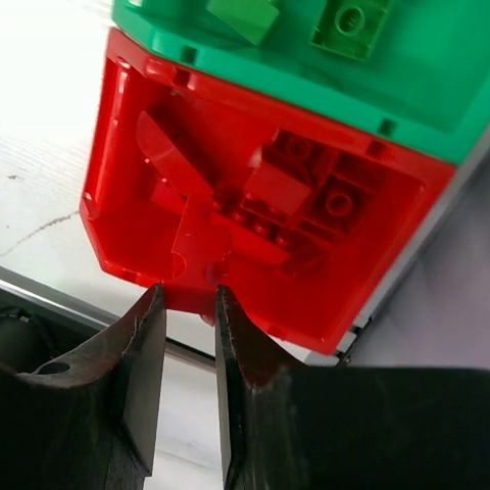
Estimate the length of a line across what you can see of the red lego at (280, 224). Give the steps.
True size ~ 18.1 cm
Edge pixels: (93, 148), (388, 268)
Size in the image = sqrt((388 - 93)**2 + (268 - 148)**2) = 318 px
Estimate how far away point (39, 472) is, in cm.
3.1
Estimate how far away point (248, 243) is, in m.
0.254
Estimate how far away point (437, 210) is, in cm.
27.1
